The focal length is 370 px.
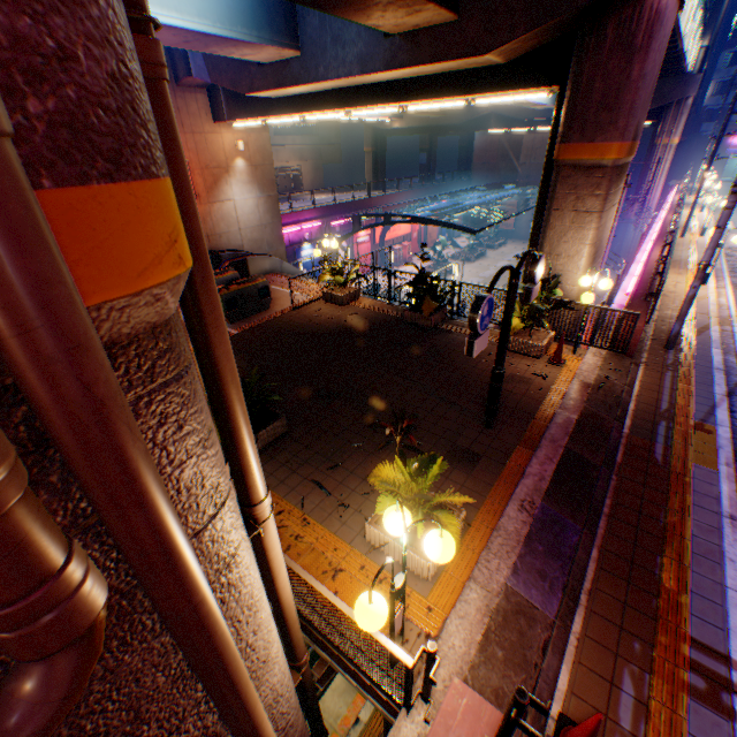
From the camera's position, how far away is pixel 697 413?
8016mm

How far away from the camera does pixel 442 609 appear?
4609mm

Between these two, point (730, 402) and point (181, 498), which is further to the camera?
point (730, 402)

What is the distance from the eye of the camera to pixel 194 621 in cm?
145

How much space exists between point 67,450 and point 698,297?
61.2 feet

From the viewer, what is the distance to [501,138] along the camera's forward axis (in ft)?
151

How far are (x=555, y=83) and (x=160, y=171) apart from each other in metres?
11.9

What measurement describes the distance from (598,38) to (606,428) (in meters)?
8.45

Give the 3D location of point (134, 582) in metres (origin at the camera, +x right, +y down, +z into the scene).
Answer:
(-1.00, 0.91, 1.57)

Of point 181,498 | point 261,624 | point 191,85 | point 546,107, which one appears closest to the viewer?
point 181,498

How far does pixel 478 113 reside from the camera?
37.4 metres

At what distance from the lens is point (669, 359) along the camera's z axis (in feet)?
32.8

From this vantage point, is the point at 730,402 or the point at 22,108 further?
the point at 730,402

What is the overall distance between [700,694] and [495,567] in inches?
89.7

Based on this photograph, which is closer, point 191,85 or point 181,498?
point 181,498

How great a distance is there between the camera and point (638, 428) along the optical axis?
7660 mm

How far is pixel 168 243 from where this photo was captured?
1.31 meters

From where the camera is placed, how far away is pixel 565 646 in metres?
4.39

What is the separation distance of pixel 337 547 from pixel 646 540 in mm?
4616

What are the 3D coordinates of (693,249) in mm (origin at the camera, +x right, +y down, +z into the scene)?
(17491, -6408, 19812)

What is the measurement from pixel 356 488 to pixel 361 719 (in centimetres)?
635

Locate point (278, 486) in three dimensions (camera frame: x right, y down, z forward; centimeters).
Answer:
(-157, 205, 639)

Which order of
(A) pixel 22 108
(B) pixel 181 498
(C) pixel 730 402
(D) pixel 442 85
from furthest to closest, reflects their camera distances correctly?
(D) pixel 442 85 → (C) pixel 730 402 → (B) pixel 181 498 → (A) pixel 22 108
